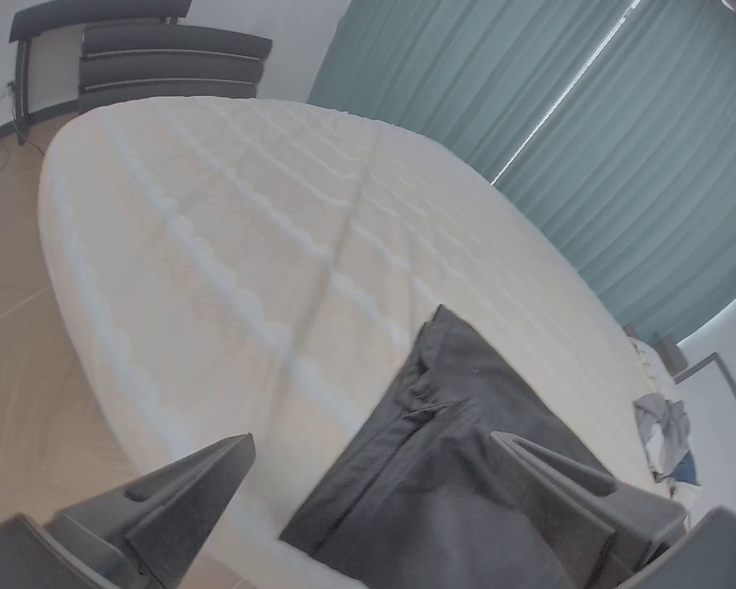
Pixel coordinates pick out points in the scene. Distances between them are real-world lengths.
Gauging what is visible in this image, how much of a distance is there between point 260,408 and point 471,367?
156 millimetres

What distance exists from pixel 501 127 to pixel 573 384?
5.095ft

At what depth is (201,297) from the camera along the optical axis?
135mm

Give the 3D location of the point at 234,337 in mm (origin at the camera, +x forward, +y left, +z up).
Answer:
(131, 75, -23)

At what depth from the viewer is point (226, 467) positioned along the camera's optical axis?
0.066 m

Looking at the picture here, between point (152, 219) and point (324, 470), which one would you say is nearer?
point (324, 470)

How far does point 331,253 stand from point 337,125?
428 millimetres

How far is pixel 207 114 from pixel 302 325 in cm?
35.3

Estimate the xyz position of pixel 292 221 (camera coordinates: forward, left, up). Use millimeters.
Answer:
(218, 67, 66)

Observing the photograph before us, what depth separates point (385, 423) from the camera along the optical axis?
0.456 feet

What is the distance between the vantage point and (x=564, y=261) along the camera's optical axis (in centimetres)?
99.1

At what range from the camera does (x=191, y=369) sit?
109 mm

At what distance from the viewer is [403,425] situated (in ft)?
0.462

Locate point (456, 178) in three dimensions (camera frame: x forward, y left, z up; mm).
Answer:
(719, -268, 358)

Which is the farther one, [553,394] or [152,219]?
[553,394]

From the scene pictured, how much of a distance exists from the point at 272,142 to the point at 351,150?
0.499 feet

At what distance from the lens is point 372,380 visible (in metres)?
0.158

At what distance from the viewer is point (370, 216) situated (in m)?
0.286

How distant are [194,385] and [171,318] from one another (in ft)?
0.136

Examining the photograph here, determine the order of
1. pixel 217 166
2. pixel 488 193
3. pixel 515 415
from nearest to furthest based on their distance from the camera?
1. pixel 515 415
2. pixel 217 166
3. pixel 488 193

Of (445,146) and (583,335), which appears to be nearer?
(583,335)

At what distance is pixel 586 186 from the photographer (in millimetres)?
1107

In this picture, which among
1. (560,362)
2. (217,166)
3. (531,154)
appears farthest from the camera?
(531,154)
